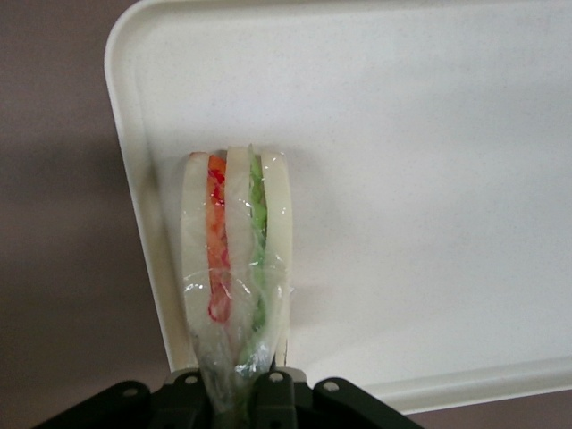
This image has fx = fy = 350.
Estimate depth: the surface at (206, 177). 17.1 cm
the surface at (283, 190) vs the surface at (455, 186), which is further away the surface at (455, 186)
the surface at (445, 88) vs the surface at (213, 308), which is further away the surface at (445, 88)
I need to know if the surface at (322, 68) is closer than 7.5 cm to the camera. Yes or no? no
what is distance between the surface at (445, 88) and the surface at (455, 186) 5.8 cm
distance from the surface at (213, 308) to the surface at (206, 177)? 6.9 cm
